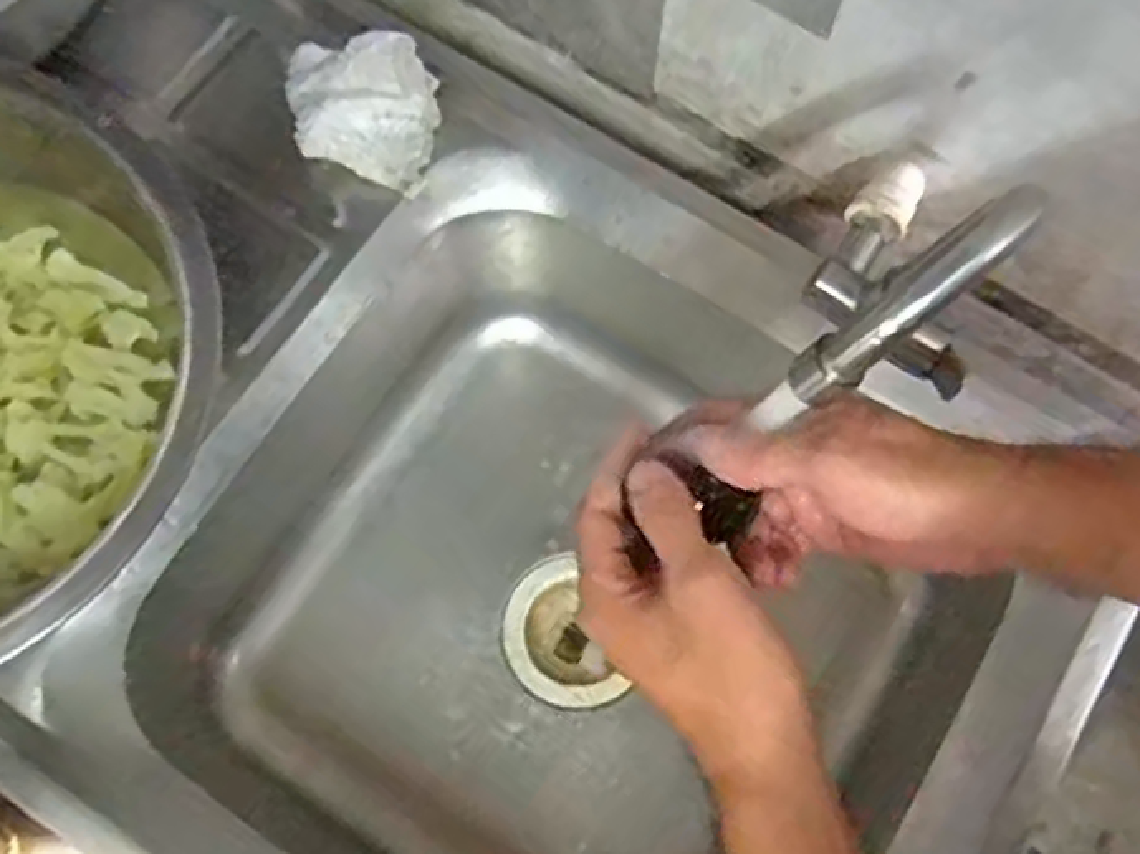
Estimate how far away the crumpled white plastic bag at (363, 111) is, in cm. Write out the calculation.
Endpoints: (393, 30), (393, 191)
True size ≈ 9.8 cm
Size in the image = 191 - 30 = 161 px
Focal length ≈ 1020 px
Distance from the camera = focal length · true size / size in the image = 1020 · 9.8 / 161 = 62.1 cm
